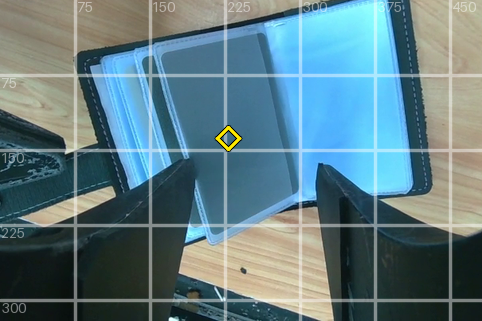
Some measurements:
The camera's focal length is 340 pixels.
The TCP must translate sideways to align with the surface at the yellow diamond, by 1.2 cm to the left.
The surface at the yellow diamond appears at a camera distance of 15.3 cm.
